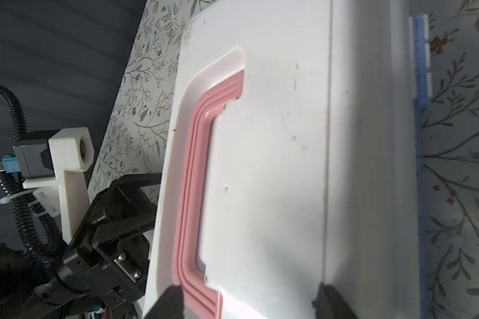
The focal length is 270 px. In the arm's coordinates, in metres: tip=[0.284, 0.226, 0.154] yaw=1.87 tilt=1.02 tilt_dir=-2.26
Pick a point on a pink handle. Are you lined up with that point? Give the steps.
Pink handle: pixel (202, 298)
Going straight down, the gripper lands at: (281, 293)
Error right in the picture: about -0.057 m
Error up in the picture: about -0.009 m
Picture right, in the arm's axes = (cos(yaw), sin(yaw)) = (cos(1.87), sin(1.87)) = (-0.295, 0.956)
Picture up, in the arm's axes = (-sin(yaw), cos(yaw)) = (-0.956, -0.295)
Move = error right * picture right + error up * picture up = -0.057 * (-0.295, 0.956) + (-0.009) * (-0.956, -0.295) = (0.025, -0.052) m
Target = tip + move = (0.284, 0.226) + (0.025, -0.052) = (0.309, 0.174) m
Length of the move = sqrt(0.025^2 + (-0.052)^2) = 0.058 m
Lined up (within 0.02 m)? 0.058 >= 0.02, so no
